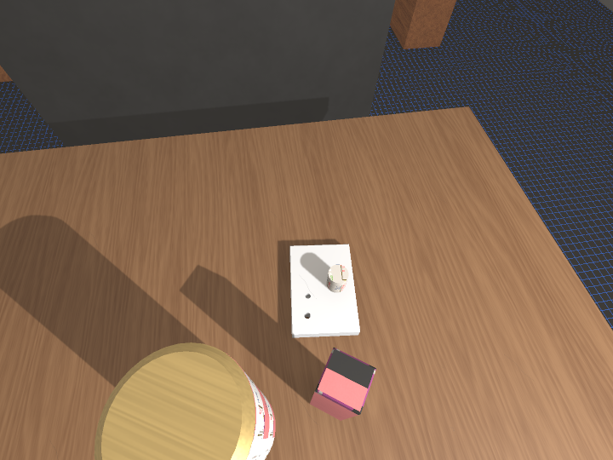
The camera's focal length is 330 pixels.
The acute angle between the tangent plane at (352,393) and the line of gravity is 90°.
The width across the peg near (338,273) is 15 millimetres.
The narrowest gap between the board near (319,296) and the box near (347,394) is 26 millimetres.
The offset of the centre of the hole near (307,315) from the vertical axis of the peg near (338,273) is 35 millimetres.
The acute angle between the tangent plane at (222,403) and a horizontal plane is 0°.
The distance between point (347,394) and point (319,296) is 108 millimetres.
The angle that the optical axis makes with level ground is 59°.
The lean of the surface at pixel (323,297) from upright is 90°.
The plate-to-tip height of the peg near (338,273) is 20 millimetres.
